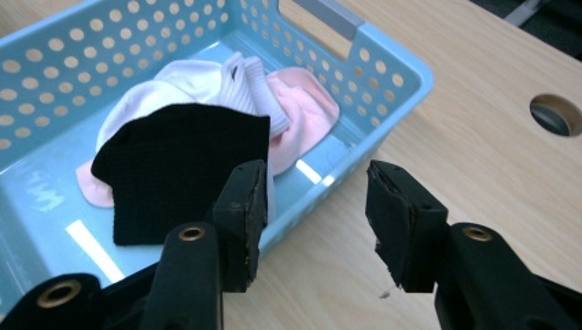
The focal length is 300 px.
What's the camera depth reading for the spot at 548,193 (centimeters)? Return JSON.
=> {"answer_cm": 24.3}
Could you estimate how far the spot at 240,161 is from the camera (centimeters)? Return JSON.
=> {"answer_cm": 19.0}
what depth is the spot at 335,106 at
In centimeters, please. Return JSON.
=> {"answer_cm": 26.0}
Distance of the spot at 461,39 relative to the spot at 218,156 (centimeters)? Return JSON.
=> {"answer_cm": 29.3}
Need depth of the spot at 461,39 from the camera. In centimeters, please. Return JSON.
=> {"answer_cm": 31.9}
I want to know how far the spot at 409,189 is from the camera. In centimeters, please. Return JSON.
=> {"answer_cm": 8.0}
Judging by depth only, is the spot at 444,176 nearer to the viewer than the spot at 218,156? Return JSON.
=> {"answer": false}
